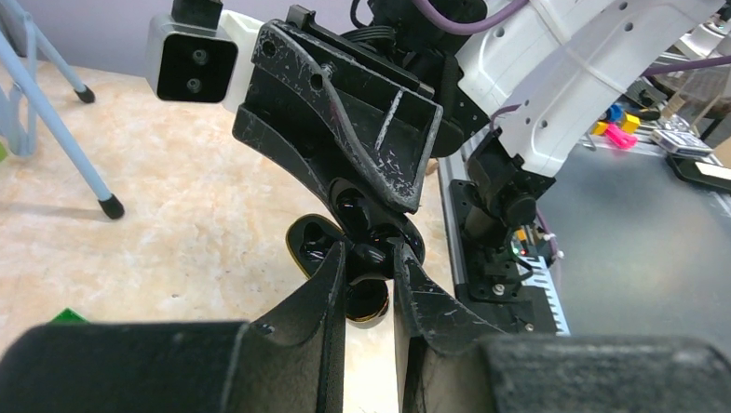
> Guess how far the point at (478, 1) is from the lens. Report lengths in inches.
about 10.5 in
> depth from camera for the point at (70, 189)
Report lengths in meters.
about 0.478 m
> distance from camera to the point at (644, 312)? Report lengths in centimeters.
about 50.0 cm
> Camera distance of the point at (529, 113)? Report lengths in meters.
about 0.397 m
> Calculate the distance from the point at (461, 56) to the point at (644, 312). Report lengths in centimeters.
about 42.4 cm
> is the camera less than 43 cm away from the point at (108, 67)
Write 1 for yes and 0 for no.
0
